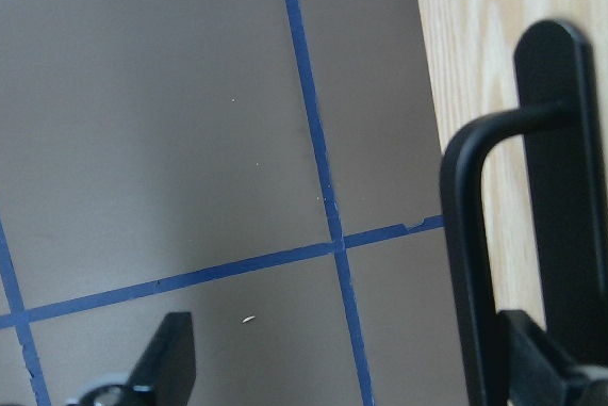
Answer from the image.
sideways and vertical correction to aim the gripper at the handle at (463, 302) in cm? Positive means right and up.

[3.3, 1.5]

